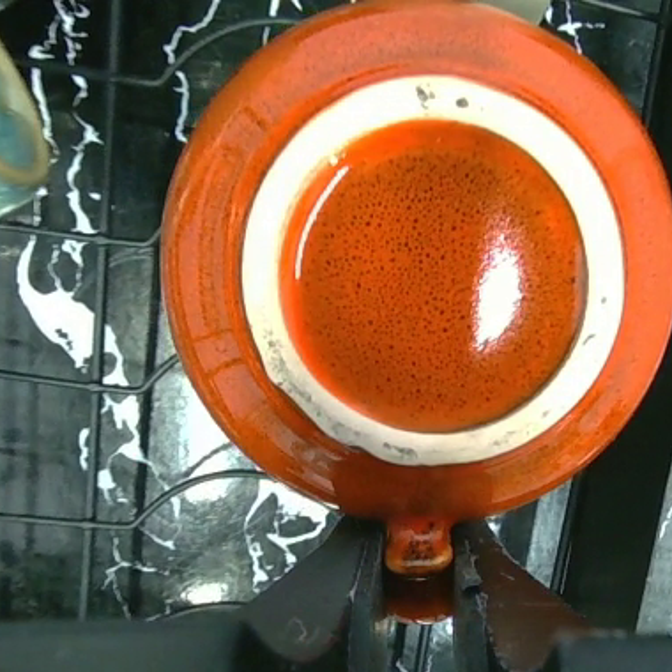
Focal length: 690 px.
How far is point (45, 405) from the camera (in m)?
0.189
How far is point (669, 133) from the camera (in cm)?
18.2
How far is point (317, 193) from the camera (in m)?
0.088
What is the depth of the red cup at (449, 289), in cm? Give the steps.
Real size ≈ 7.3 cm
Edge pixels: (236, 76), (604, 444)
Size in pixels = sqrt((604 - 236)^2 + (444 - 76)^2) = 520 px
Distance from the camera = focal length * real size / size in pixels = 690 * 7.3 / 520 = 9.7 cm
